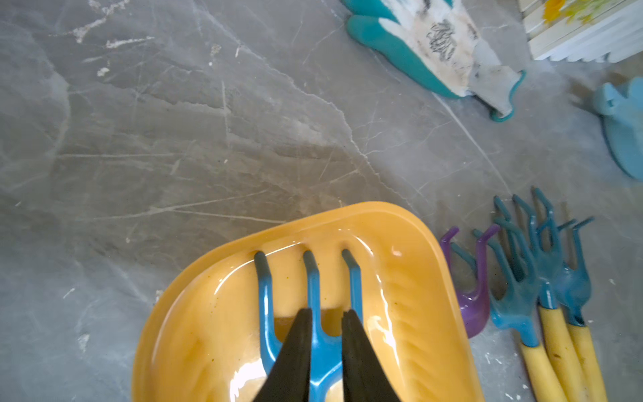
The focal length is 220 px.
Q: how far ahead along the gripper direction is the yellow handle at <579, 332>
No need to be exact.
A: 9 centimetres forward.
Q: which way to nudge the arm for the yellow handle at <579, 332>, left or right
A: Right, no doubt.
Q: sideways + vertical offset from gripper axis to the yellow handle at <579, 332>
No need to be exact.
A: Move 28 centimetres right and 15 centimetres down.
